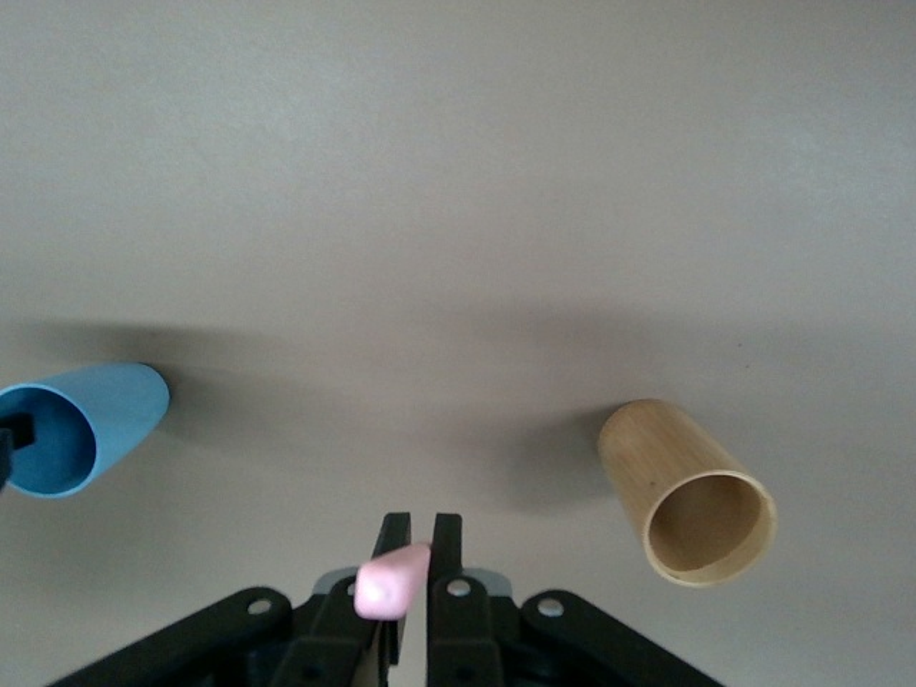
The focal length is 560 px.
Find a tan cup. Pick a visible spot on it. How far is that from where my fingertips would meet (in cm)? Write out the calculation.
Where the fingertips would meet: pixel (425, 547), depth: about 16.4 cm
Tan cup: pixel (702, 515), depth: about 38.9 cm
Ahead = object depth - fingertip depth = 38.9 - 16.4 = 22.5 cm
Right of the fingertips: about 18.0 cm
Down from the fingertips: about 6.0 cm
Straight-line distance = sqrt(ahead^2 + right^2 + down^2) = sqrt(22.5^2 + 18.0^2 + 6.0^2) = 29.4 cm
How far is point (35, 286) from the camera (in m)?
0.428
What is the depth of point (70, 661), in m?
0.514
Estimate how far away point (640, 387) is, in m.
0.442
